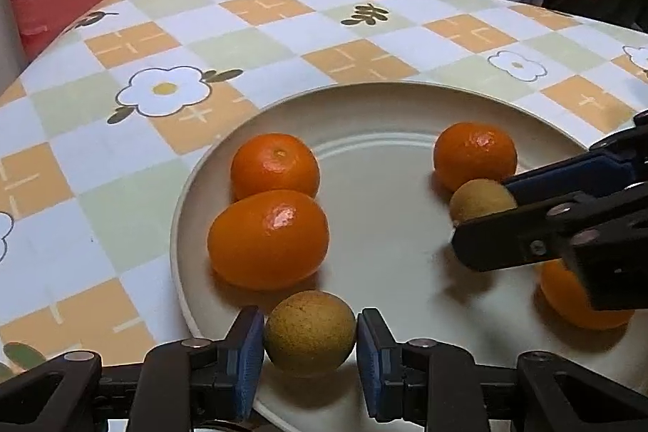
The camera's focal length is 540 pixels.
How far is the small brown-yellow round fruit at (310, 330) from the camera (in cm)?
15.7
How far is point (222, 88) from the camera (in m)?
0.305
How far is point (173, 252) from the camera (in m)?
0.177
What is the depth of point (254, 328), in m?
0.135
